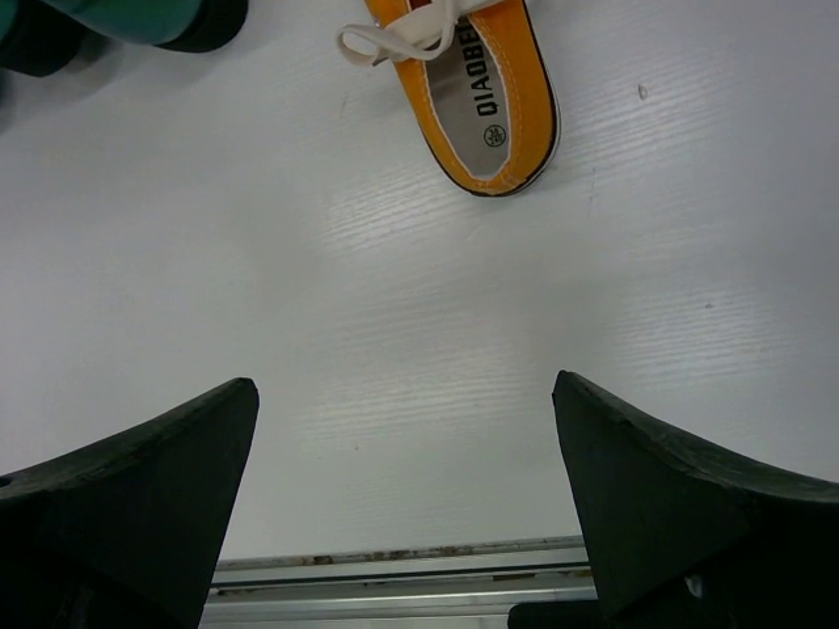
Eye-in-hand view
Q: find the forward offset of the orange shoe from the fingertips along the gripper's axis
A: 16.9 cm
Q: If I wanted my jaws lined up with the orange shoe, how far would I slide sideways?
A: 2.6 cm right
